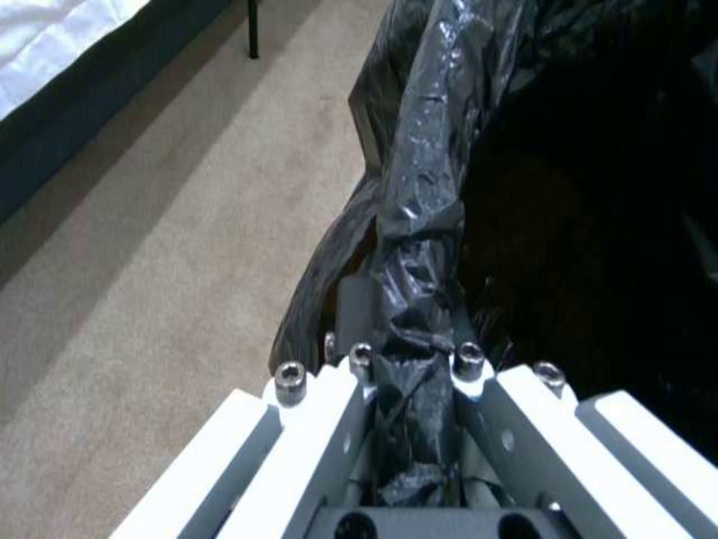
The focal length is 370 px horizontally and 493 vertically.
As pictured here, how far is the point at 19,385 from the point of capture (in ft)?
1.786

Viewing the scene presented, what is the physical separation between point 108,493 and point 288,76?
2.824 ft

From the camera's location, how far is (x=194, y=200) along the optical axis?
77.5 centimetres

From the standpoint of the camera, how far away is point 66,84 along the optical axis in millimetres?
475

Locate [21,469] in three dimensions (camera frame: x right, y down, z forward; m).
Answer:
(-0.464, 0.207, 0.499)

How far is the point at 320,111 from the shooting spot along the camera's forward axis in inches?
39.61

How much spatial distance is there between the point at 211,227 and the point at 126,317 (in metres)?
0.204

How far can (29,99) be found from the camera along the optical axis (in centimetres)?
42.8

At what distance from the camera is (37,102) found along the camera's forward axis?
44.1cm

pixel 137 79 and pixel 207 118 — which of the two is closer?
pixel 137 79

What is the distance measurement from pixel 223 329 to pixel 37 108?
0.348m

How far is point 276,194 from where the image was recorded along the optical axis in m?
0.832

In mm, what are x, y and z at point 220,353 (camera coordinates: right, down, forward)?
(-241, 111, 635)

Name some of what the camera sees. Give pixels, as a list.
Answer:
- bag [419, 224]

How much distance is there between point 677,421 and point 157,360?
0.656 m

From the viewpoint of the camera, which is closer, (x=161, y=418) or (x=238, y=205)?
(x=161, y=418)

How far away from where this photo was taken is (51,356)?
573 mm

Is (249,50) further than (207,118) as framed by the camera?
Yes
